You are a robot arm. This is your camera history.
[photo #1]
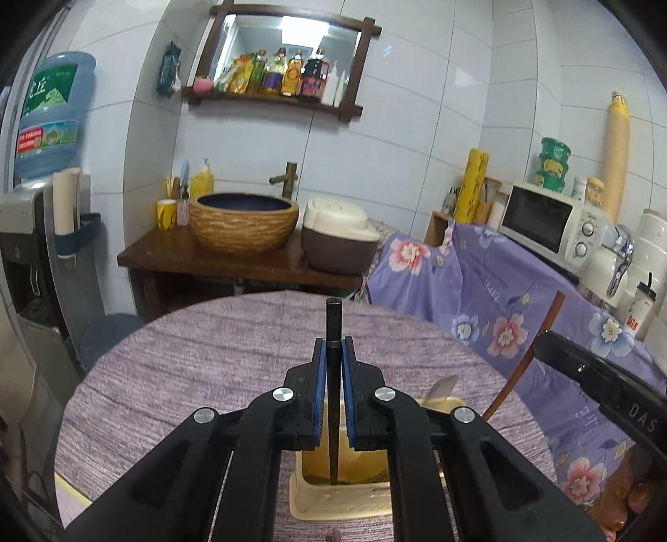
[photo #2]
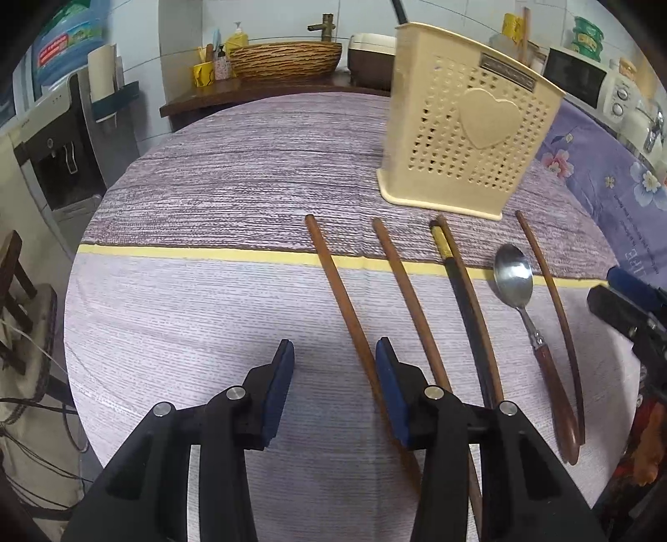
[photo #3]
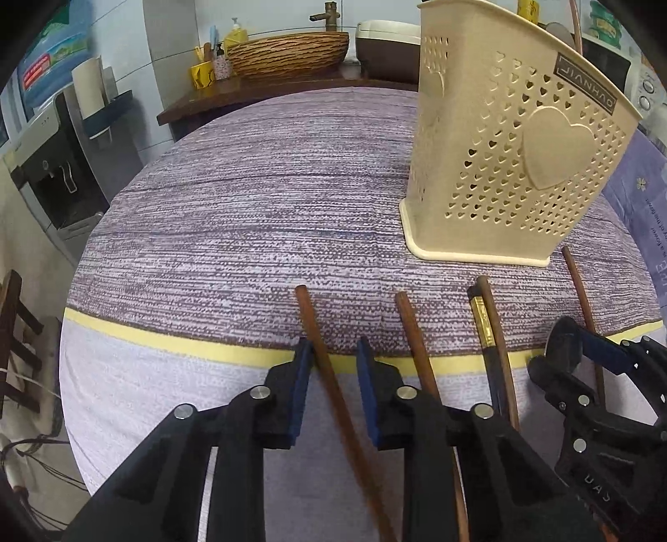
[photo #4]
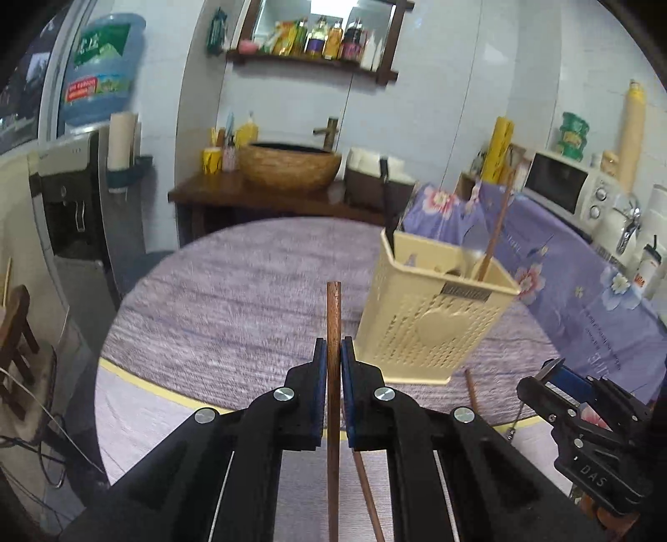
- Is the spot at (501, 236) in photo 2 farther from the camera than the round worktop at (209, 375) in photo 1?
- no
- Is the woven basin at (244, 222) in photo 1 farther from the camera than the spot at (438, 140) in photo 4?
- no
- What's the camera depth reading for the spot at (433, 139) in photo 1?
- 106.1 cm
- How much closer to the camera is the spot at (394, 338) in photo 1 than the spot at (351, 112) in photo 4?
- 48.8 cm
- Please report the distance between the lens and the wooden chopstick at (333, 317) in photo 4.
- 11.6 cm
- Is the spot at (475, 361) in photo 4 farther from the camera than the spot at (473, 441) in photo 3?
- yes
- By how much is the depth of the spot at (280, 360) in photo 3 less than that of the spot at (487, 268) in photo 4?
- 12.8 cm
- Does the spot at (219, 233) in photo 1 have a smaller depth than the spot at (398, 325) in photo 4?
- no
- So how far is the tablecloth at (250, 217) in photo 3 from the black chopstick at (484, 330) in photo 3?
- 18.0 cm
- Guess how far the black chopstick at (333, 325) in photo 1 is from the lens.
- 11.7 cm
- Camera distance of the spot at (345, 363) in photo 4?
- 9.8 cm
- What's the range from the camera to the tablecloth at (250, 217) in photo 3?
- 18.8 cm
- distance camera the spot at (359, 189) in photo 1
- 112.2 cm
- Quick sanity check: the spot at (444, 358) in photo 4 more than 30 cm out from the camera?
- no
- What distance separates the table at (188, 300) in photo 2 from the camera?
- 14.1 cm
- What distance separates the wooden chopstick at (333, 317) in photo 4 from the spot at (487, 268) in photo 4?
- 22.3 cm
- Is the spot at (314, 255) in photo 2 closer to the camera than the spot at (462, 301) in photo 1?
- yes
